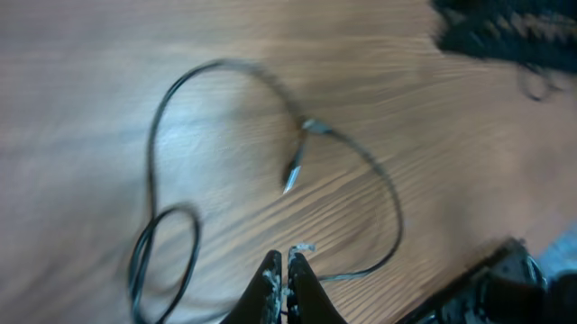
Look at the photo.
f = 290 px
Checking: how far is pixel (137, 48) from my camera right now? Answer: ~260 millimeters
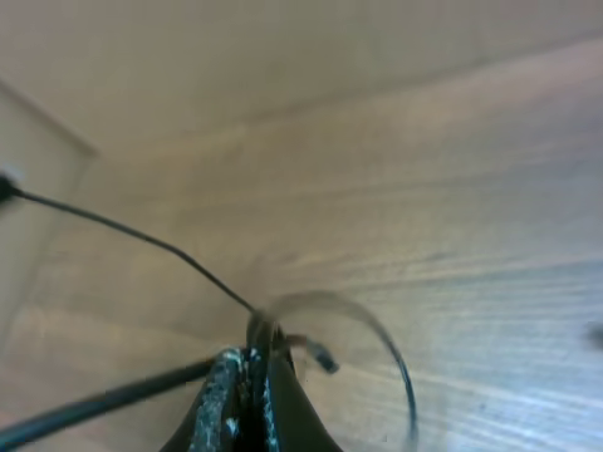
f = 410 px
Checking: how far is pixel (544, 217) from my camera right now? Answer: ~407 millimeters
